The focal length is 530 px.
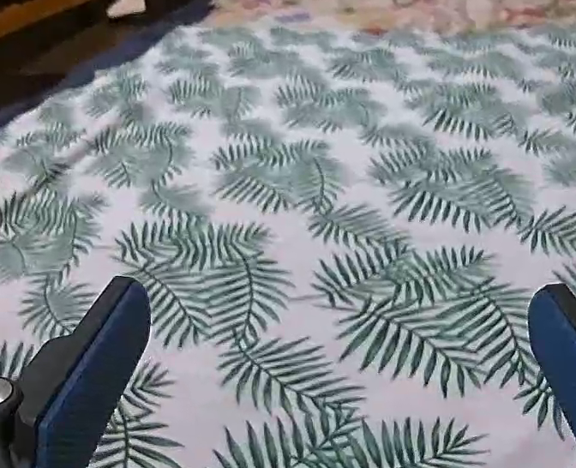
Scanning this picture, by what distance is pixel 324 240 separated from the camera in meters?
0.506

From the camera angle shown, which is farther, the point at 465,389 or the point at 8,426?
the point at 465,389

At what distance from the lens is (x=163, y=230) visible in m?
0.540

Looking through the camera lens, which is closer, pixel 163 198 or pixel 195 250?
pixel 195 250

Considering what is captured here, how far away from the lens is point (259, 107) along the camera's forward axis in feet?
2.623

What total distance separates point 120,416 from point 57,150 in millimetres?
469

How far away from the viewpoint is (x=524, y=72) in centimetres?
80.3

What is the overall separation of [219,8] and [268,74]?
705mm

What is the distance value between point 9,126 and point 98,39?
0.954 metres

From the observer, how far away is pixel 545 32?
0.972 meters

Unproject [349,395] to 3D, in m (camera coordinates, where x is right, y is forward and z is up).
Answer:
(0.039, 0.343, -0.110)

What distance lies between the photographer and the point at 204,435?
1.051 ft

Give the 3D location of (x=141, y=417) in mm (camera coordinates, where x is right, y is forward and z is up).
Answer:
(-99, 334, -126)

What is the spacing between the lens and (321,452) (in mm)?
304

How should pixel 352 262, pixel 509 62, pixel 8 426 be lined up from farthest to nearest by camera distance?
pixel 509 62, pixel 352 262, pixel 8 426

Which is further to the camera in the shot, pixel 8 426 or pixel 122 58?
pixel 122 58

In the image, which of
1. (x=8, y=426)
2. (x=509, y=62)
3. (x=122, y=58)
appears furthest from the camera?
(x=122, y=58)

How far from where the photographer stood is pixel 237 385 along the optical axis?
35.9 cm

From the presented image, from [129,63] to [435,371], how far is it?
3.326 ft

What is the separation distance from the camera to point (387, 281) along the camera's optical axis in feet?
1.464

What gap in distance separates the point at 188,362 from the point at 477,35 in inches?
38.94

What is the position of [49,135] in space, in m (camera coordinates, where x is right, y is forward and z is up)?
(-0.394, 0.793, 0.145)

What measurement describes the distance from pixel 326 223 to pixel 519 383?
0.262m
